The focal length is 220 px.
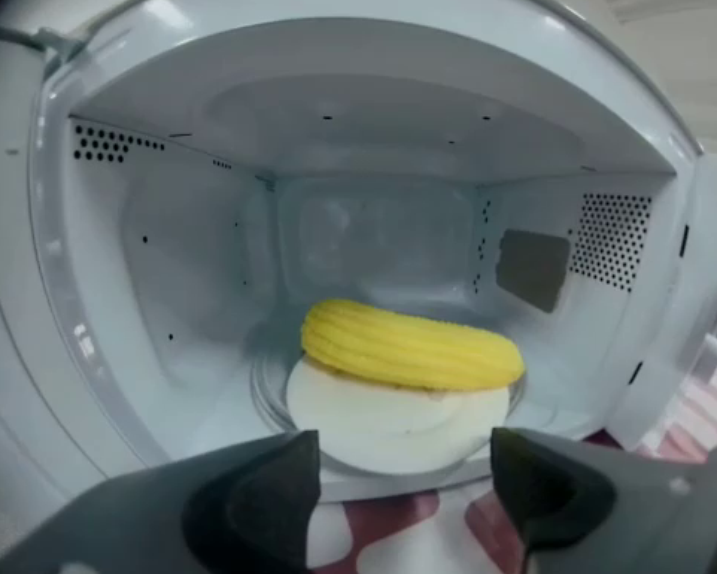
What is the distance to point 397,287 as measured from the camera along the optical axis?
13.15 inches

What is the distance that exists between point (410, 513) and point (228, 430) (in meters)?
0.13

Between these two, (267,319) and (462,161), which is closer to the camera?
(462,161)

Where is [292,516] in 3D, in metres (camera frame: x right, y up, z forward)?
(-0.025, -0.072, 0.051)

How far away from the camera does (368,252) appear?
0.32m

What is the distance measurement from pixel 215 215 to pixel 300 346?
0.466 ft

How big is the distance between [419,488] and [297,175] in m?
0.33

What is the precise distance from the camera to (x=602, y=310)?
0.10 metres

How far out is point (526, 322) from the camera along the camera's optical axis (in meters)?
0.18

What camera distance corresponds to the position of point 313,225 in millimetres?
305

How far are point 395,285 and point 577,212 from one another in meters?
0.24

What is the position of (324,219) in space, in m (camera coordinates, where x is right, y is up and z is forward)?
(-0.047, 0.090, 0.304)

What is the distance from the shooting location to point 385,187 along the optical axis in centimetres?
29.3

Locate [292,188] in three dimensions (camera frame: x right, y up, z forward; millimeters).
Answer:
(-86, 127, 287)

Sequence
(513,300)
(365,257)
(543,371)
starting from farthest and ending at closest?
(365,257), (513,300), (543,371)

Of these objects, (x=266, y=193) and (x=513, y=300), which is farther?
(x=266, y=193)

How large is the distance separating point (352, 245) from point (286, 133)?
0.559ft

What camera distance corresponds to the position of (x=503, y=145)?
0.506 feet

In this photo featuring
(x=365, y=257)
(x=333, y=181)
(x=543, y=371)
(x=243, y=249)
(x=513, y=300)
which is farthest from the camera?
(x=365, y=257)

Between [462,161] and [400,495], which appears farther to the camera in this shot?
[462,161]

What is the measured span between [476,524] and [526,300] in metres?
0.20

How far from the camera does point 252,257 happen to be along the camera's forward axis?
0.27m

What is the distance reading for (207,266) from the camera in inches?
7.16
